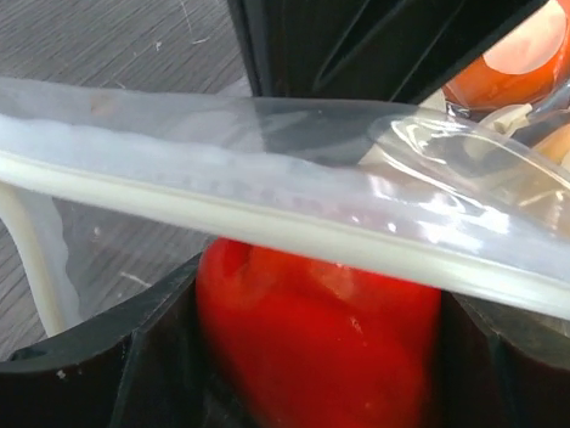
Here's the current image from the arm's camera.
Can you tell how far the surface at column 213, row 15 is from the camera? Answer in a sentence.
Looking through the camera, the surface at column 213, row 15 is about 21.6 cm away.
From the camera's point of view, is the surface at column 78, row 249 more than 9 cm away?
yes
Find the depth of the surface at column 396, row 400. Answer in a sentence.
From where the picture was taken, the surface at column 396, row 400 is about 9.6 cm away.
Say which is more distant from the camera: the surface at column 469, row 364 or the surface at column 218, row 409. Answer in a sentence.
Given the surface at column 469, row 364 and the surface at column 218, row 409, the farther one from the lens is the surface at column 218, row 409.
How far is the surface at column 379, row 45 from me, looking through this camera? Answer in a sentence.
The depth of the surface at column 379, row 45 is 10.1 cm.
